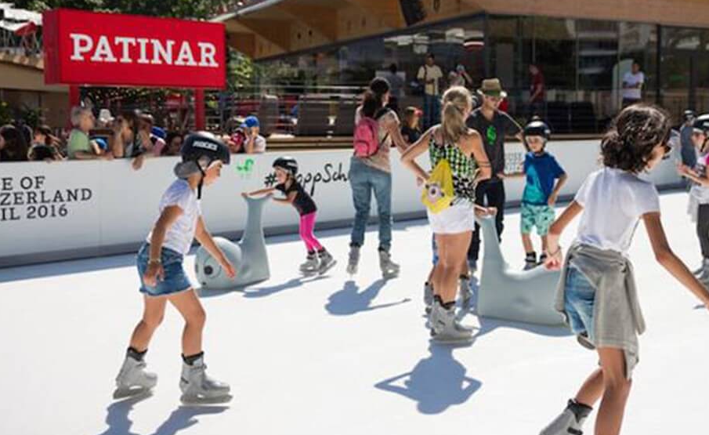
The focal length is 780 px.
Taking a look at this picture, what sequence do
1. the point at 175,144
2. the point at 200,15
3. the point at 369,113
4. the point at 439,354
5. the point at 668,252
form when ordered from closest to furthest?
the point at 668,252, the point at 439,354, the point at 369,113, the point at 175,144, the point at 200,15

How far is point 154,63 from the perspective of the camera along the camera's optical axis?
13.8m

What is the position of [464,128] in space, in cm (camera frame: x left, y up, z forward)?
(-86, 69, 596)

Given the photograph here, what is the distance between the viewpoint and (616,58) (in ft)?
72.4

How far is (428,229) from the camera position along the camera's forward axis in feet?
41.8

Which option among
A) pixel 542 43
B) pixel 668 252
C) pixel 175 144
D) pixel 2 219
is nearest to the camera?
pixel 668 252

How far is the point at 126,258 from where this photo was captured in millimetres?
10888

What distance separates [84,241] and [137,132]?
7.14 feet

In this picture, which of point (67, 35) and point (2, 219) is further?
point (67, 35)

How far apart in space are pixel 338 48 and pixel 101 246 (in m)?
19.2

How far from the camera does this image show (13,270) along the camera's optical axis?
1019 centimetres

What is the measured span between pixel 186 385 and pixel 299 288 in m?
3.48

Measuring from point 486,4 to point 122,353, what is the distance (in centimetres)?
1592

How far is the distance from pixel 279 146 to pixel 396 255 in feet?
25.6

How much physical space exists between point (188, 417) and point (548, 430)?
2240 millimetres

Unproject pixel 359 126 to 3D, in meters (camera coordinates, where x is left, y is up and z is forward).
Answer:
(-0.06, 0.98, 8.35)

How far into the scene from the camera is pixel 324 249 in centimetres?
927

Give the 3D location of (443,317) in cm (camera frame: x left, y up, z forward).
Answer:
(-70, -77, 602)

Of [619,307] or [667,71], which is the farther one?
[667,71]

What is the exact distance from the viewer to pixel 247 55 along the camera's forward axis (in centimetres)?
3912

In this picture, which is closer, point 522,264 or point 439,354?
point 439,354

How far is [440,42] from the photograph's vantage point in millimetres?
22251

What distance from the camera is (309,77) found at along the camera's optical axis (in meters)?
32.0
